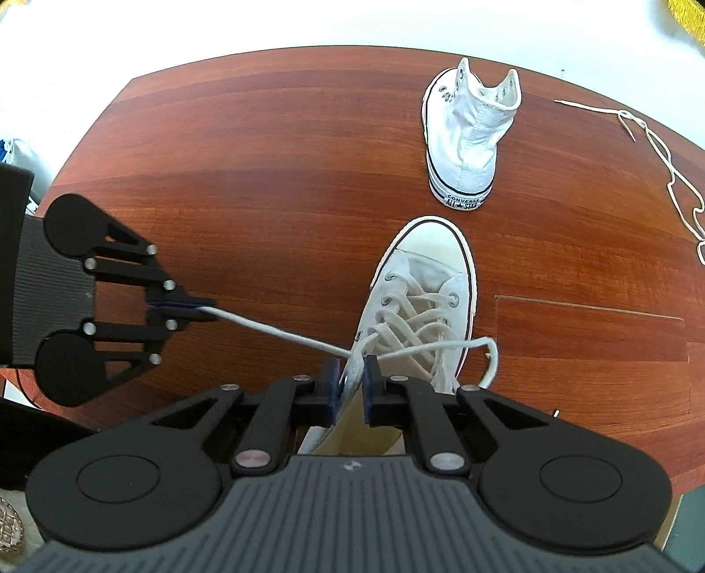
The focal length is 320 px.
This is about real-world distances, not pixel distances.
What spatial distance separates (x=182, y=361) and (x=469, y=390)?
0.277 m

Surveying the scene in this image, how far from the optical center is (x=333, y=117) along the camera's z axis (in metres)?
0.408

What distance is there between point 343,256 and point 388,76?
1.106 ft

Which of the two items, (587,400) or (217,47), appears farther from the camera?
(217,47)

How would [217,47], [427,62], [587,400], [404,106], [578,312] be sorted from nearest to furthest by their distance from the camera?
[587,400] → [578,312] → [404,106] → [427,62] → [217,47]

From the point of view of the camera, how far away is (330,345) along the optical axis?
279 mm

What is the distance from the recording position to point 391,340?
0.187 metres

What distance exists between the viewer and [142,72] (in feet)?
1.865

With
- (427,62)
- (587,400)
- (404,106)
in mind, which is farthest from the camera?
(427,62)

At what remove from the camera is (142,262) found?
0.661ft

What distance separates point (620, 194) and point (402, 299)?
0.388 m

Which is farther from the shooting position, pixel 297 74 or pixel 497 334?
pixel 297 74

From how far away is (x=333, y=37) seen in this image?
0.501 meters

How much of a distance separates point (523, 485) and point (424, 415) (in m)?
0.037

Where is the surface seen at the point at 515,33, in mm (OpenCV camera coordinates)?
(302, -456, 408)

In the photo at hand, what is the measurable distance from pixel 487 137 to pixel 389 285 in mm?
160

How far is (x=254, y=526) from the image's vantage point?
3.7 centimetres

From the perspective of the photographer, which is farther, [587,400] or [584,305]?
[584,305]

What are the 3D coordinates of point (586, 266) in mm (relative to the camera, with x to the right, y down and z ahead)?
(262, -21, 295)

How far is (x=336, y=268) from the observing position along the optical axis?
313 millimetres

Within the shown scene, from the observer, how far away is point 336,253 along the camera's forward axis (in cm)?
32.0

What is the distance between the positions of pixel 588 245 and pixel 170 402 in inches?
18.60

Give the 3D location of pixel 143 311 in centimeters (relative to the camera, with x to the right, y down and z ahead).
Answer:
(-22.2, 2.8, 30.9)
